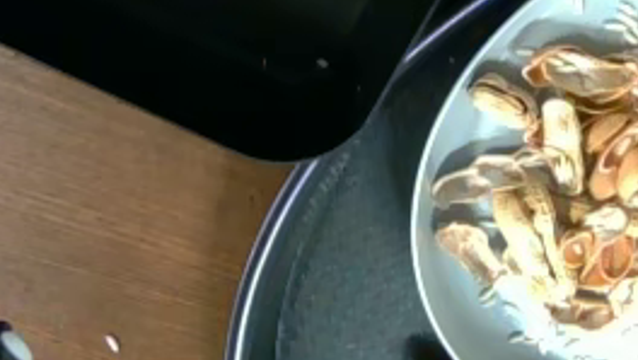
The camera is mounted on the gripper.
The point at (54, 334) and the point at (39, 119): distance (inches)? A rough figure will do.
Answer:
3
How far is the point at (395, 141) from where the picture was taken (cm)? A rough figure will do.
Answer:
25
